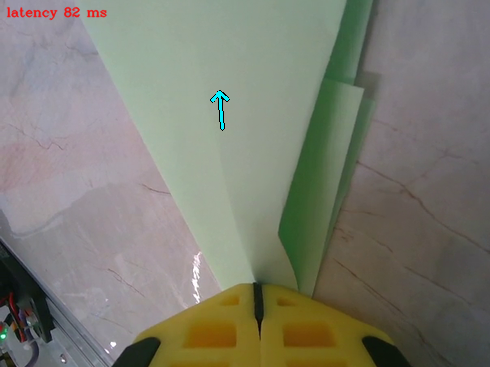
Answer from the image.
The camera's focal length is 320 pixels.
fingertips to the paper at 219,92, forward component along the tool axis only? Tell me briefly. Close to 11 mm.
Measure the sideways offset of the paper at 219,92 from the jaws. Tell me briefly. Roughly 10 mm to the left for the paper at 219,92.
